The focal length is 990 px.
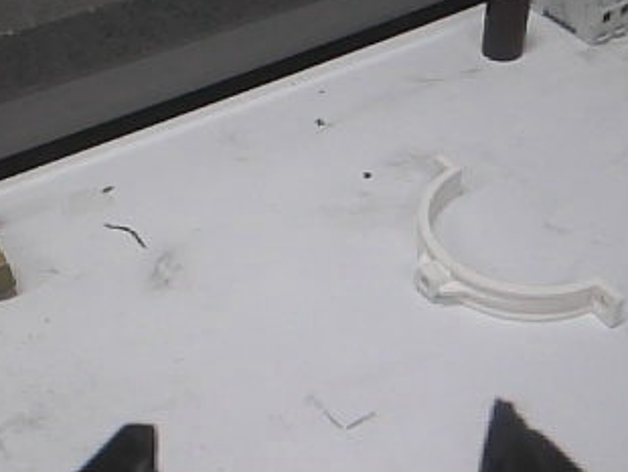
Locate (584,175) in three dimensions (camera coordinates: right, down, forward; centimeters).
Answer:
(16.6, -3.7, 60.9)

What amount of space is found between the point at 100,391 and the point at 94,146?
20.7cm

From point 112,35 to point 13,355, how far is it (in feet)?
0.672

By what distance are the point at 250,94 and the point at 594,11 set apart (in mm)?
249

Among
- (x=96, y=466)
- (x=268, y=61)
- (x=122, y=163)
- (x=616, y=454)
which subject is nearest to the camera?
(x=96, y=466)

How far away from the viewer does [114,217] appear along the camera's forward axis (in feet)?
1.932

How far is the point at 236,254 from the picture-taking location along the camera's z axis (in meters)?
0.563

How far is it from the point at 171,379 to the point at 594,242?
25.0cm

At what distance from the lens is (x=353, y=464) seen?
45.4 cm

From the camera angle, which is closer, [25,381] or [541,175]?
[25,381]

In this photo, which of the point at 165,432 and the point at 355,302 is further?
the point at 355,302

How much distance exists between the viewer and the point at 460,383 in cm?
48.9

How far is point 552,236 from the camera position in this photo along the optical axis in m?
0.568

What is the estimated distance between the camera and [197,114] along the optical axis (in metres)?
0.666

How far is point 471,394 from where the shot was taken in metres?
0.483

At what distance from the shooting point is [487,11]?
693mm

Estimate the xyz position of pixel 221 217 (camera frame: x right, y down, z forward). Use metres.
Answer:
(-0.054, -0.011, 0.587)

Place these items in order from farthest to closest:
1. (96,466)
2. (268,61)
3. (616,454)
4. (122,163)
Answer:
(268,61), (122,163), (616,454), (96,466)

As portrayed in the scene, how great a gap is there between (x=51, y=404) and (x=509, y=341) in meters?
0.231

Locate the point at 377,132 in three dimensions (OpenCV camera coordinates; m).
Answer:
(0.042, -0.067, 0.647)

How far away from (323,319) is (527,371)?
0.358ft

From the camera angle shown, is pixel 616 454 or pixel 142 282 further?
pixel 142 282

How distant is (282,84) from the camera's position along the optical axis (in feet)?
2.266
